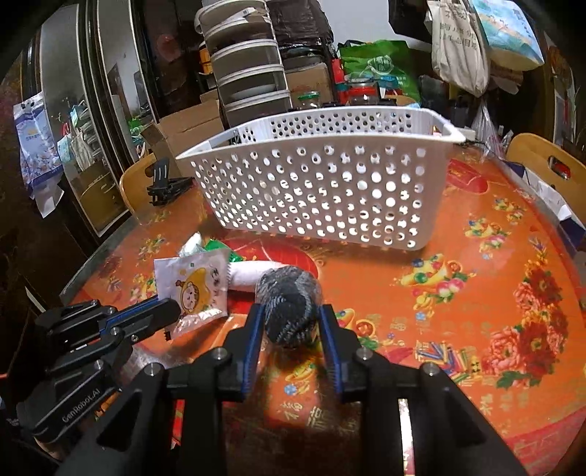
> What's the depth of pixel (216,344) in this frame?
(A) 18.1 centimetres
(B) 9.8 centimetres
A
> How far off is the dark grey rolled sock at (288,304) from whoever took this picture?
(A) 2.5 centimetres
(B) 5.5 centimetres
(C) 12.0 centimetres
C
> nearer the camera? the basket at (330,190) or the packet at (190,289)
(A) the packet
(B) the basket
A
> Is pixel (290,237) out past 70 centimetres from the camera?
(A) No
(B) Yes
A
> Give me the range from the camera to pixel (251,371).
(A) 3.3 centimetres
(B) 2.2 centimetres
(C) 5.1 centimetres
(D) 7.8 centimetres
D
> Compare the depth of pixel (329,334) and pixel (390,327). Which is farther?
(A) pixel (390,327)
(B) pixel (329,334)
A
